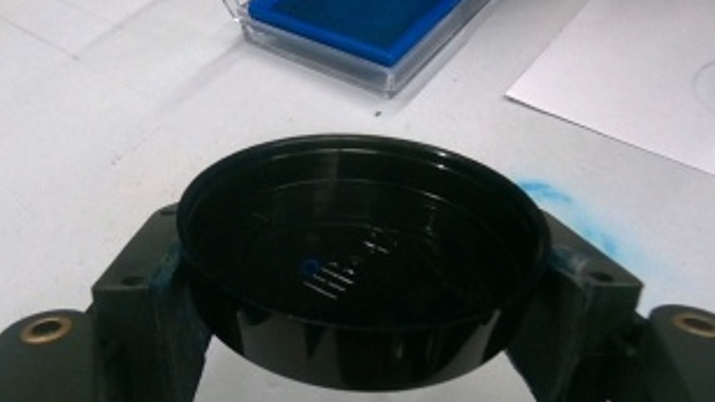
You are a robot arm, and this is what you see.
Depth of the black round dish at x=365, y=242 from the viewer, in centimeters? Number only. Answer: 11.6
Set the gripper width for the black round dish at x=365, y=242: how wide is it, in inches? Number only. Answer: 2.4
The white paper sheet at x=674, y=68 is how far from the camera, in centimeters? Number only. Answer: 20.1
